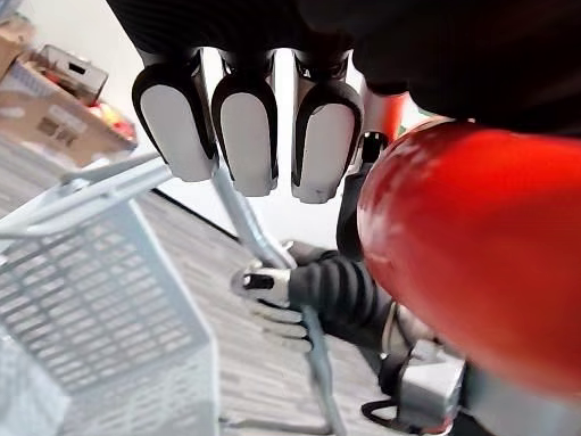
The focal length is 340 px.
what depth is the spot at (395, 76) at
In cm, please. -> Approximately 6.9 cm.
Could you check which is nearer to the camera, the spot at (455, 411) or the spot at (48, 98)? -> The spot at (455, 411) is closer.
depth check: the spot at (570, 224) beyond the spot at (364, 190)? -> No
depth check: the spot at (484, 178) vs the spot at (271, 66), which is farther -> The spot at (271, 66).
